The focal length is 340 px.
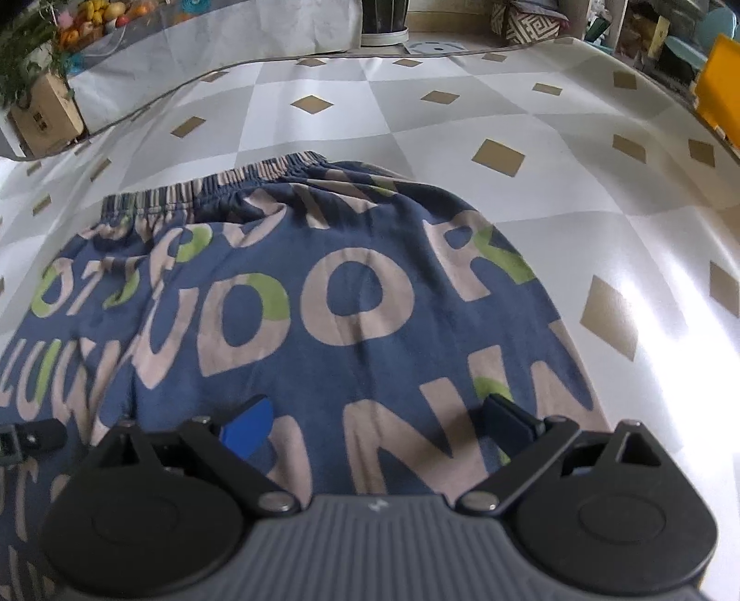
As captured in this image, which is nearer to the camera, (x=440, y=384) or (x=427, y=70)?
(x=440, y=384)

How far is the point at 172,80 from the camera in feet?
3.062

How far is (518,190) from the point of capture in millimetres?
254

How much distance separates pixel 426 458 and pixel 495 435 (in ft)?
0.120

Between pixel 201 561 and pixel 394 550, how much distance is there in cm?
3.0

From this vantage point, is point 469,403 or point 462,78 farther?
point 462,78

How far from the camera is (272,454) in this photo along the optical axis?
0.474ft

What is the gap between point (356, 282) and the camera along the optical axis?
18.8 cm

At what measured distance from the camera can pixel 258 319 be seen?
0.177 m

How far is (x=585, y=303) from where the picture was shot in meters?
0.180

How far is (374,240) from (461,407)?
0.378 feet

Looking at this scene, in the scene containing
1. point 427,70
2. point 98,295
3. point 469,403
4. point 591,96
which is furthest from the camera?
point 427,70

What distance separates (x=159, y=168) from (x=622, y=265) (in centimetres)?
46.6

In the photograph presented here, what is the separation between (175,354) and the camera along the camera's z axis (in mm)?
167

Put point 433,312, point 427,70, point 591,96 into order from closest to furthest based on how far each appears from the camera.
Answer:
1. point 433,312
2. point 591,96
3. point 427,70

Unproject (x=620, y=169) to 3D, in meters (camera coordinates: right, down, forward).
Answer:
(0.246, -0.150, 0.259)

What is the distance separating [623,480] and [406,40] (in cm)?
162.3

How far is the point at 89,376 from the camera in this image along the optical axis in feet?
0.522

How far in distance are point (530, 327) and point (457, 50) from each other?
1.406 meters

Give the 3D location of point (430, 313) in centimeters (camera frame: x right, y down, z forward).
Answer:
(2.7, -0.3, 17.5)

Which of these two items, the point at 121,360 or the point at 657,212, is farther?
the point at 657,212

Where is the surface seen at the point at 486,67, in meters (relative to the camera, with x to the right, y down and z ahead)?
(0.189, -0.436, 0.458)

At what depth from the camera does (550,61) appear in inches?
17.44
